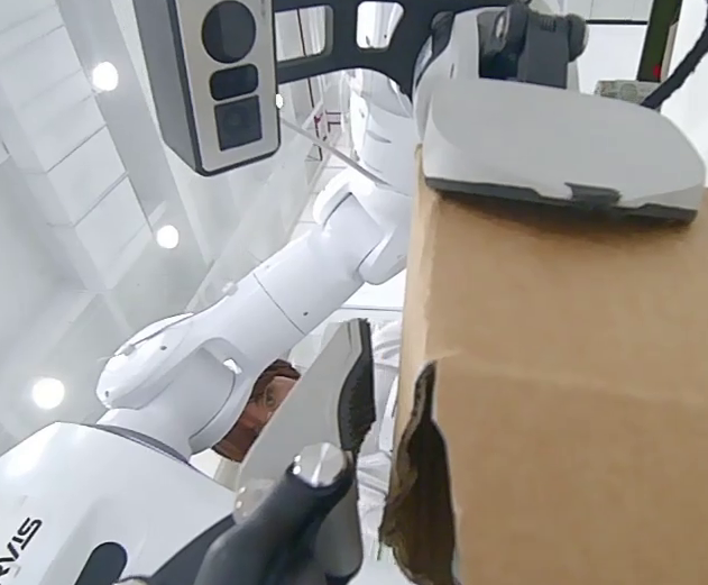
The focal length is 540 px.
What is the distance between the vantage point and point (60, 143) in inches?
171.84

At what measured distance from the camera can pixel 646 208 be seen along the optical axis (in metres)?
0.091

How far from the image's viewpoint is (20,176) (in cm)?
434.0

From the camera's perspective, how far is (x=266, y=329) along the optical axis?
1.762 ft

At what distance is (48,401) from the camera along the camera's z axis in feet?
14.318

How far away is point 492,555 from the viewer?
5.6cm

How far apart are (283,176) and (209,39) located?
680.1 cm

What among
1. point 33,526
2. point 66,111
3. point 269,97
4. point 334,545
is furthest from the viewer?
point 66,111

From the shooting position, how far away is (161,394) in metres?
0.543

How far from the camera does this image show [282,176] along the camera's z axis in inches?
267.14

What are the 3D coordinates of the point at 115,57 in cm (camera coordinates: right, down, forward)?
(-195.1, -190.4, 465.2)

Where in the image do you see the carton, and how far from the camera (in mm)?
(683, 447), 60 mm

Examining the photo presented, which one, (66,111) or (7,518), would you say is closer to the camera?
(7,518)

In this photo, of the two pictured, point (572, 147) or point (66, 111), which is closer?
point (572, 147)

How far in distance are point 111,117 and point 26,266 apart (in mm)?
1432

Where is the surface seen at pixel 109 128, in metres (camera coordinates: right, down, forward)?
(-2.075, -1.379, 4.844)

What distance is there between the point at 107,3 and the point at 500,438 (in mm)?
5328

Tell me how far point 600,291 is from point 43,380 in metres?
4.941
